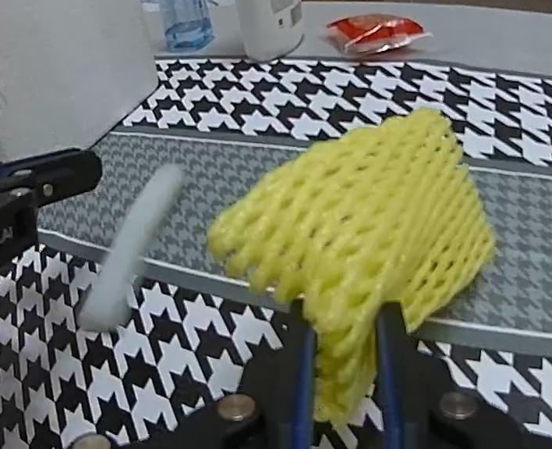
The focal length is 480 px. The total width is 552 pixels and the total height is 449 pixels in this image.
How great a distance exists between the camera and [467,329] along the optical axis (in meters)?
0.172

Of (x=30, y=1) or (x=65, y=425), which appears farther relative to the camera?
(x=30, y=1)

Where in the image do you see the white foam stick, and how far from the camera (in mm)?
(134, 254), 238 mm

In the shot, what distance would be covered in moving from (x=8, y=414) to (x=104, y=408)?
2.01 inches

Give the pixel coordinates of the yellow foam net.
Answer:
(368,207)

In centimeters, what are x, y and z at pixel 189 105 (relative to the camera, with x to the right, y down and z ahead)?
(-6.8, -8.9, 35.3)

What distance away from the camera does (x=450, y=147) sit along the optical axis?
0.533 ft

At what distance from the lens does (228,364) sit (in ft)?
0.598

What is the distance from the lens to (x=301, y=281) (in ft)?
0.378

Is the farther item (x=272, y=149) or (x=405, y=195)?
(x=272, y=149)

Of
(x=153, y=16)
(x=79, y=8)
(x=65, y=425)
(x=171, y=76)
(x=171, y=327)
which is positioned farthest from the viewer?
(x=153, y=16)

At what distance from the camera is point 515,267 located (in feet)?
0.616

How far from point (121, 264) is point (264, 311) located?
0.083 metres

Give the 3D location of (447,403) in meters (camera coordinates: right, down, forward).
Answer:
(0.030, 0.033, 0.077)

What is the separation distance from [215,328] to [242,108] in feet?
0.608

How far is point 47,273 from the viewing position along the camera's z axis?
239 mm

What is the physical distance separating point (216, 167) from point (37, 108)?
127mm

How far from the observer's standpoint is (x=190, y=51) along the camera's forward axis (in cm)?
44.2

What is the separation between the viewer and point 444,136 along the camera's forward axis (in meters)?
0.166
